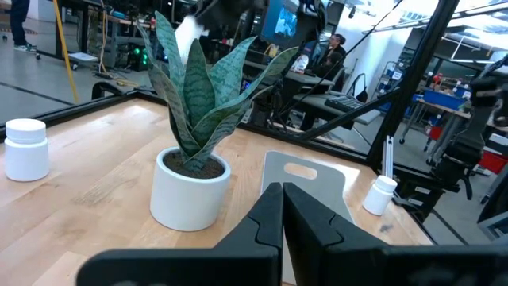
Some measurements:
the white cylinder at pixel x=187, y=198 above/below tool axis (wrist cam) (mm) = 105 down
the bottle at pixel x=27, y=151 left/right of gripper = left
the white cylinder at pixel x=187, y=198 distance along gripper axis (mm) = 165
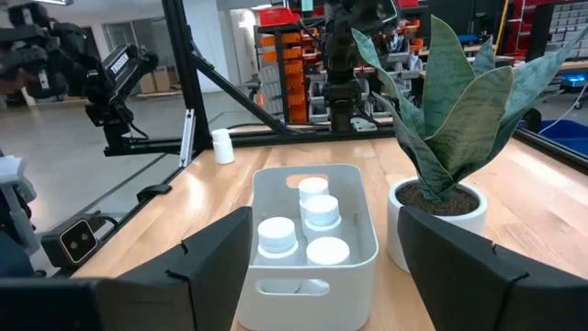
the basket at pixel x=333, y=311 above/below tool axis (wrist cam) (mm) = 136 down
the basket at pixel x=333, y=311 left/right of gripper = right
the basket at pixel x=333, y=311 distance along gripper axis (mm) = 86
